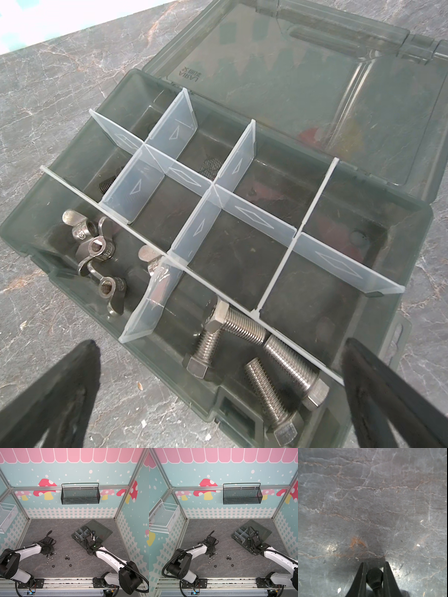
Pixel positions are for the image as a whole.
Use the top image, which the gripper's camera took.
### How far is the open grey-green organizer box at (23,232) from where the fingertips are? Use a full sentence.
Distance from the claw tips to the open grey-green organizer box at (23,232) is estimated at 23.3 centimetres.

